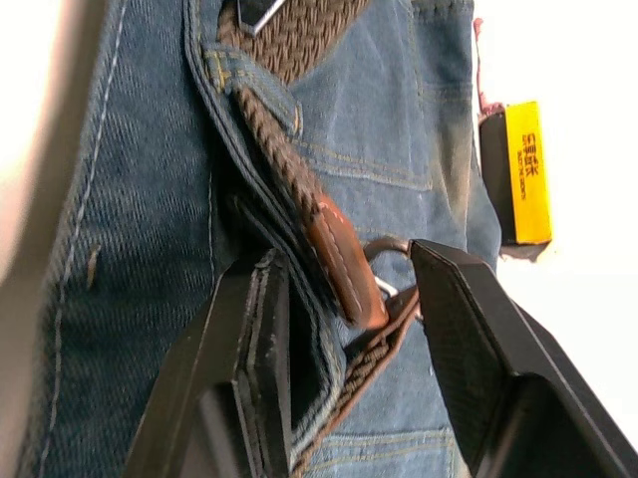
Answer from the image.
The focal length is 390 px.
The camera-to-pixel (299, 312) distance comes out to 3.8 in.
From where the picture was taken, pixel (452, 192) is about 13.7 in away.
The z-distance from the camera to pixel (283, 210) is 3.9 in.
